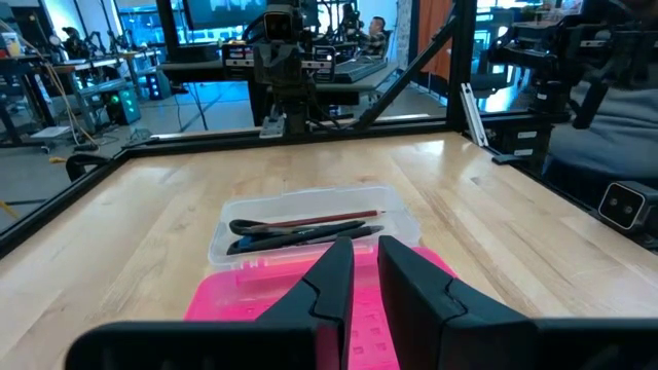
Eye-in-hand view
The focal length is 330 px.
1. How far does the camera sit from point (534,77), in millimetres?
It's 782 millimetres away.
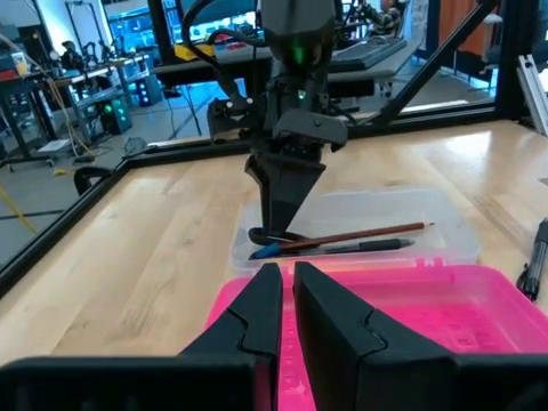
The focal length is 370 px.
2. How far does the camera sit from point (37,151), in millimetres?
It's 3878 millimetres away.
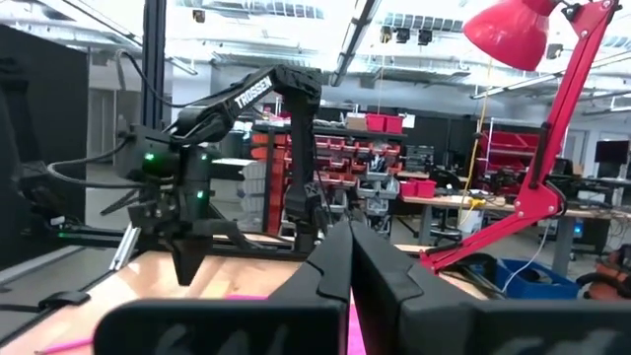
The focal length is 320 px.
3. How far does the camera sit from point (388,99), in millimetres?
It's 5366 millimetres away.
